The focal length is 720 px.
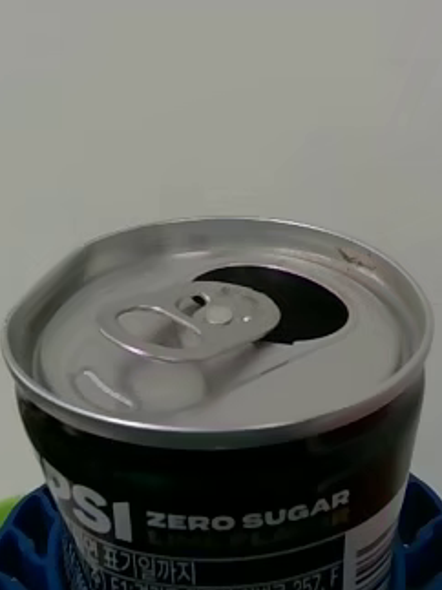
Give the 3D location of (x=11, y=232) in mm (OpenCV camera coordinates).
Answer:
(-109, -32, 372)

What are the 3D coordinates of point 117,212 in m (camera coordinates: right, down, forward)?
(-0.046, -0.037, 0.319)

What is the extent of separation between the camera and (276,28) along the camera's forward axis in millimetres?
240

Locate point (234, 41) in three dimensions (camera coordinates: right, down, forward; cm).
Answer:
(0.5, -9.1, 25.2)

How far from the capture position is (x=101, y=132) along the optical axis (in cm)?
30.7

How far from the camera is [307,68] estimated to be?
0.24m

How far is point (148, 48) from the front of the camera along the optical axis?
0.905ft

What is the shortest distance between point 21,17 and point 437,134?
19.5 centimetres

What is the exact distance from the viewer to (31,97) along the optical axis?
326 millimetres

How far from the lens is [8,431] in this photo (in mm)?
451

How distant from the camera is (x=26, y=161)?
0.34m

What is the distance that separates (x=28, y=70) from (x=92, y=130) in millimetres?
45

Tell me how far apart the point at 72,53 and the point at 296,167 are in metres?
0.12

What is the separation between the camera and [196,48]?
0.26 metres

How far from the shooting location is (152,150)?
0.29 meters
